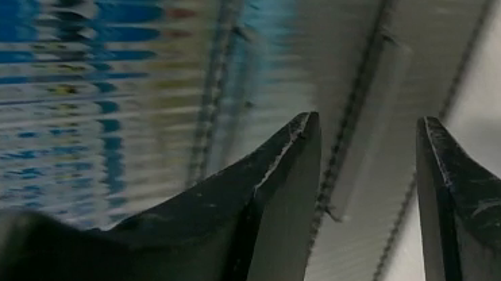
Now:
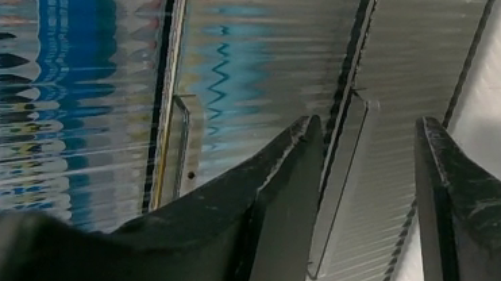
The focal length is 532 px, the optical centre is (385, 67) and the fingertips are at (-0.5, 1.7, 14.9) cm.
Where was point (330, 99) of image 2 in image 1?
[364, 39]
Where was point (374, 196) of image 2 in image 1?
[396, 145]
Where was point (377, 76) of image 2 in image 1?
[405, 24]
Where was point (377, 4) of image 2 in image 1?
out of view
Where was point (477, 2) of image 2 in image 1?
out of view
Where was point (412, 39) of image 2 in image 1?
out of view
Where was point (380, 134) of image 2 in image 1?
[406, 83]
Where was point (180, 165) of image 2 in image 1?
[237, 96]
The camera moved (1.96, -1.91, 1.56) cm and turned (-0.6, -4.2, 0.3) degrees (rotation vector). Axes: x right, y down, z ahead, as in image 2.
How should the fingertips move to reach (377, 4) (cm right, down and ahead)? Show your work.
In image 1: out of view, so can't triangulate
Estimated depth ≈ 15.0 cm
Right of the camera = (x − centre x) × depth ÷ focal length = (377 − 385) × 15.0 ÷ 532 = -0.2 cm
Down from the camera = (y − centre y) × depth ÷ focal length = (4 − 67) × 15.0 ÷ 532 = -1.8 cm
From the fingertips = (right, down, depth) − fingertips = (-0.2, -1.8, 15.0) − (-0.5, 1.7, 14.9) = (0.3, -3.5, 0.1) cm
Is that point where the fingertips would close? no
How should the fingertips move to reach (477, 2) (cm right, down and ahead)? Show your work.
In image 1: out of view, so can't triangulate
Estimated depth ≈ 17.5 cm
Right of the camera = (x − centre x) × depth ÷ focal length = (477 − 385) × 17.5 ÷ 532 = 3.0 cm
Down from the camera = (y − centre y) × depth ÷ focal length = (2 − 67) × 17.5 ÷ 532 = -2.1 cm
From the fingertips = (right, down, depth) − fingertips = (3.0, -2.1, 17.5) − (-0.5, 1.7, 14.9) = (3.5, -3.8, 2.6) cm
Is that point where the fingertips would close? no
